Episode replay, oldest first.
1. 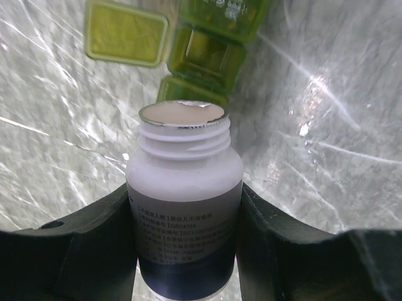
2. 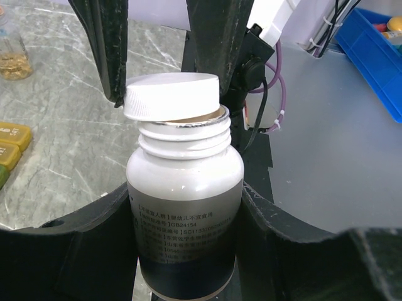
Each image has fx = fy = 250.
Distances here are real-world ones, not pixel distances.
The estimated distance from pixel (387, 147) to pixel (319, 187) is 0.205 metres.
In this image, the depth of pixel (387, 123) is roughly 0.507 metres.
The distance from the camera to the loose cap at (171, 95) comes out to 0.080 metres.
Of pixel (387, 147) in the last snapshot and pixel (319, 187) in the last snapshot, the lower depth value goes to pixel (319, 187) in the last snapshot.
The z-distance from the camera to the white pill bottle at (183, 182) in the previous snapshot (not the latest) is 0.085 metres.
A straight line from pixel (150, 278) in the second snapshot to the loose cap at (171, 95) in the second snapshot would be 0.083 metres long.
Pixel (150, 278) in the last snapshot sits 0.110 metres from the camera.
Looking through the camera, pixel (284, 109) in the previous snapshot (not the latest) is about 0.158 metres away.
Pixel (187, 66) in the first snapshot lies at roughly 0.149 metres from the camera.
